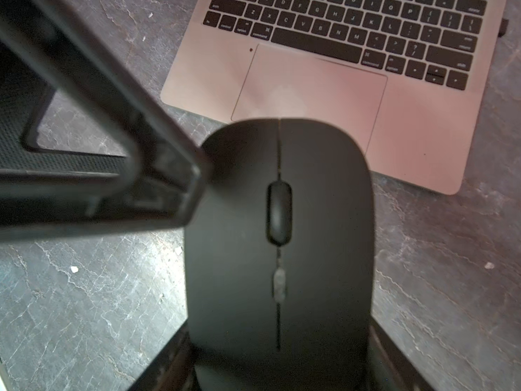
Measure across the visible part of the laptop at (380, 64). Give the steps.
True span ≈ 31.4 cm
Edge pixels: (191, 18), (484, 90)
Span in the image = sqrt((484 - 191)^2 + (90 - 18)^2) = 302 px
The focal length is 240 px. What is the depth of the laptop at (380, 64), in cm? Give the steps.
Depth = focal length * true span / span in the image = 240 * 31.4 / 302 = 25.0 cm
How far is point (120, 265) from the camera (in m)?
0.244
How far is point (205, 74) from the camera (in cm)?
26.0
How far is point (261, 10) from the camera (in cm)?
26.2
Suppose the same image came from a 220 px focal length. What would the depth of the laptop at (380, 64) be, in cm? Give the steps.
Depth = focal length * true span / span in the image = 220 * 31.4 / 302 = 22.9 cm
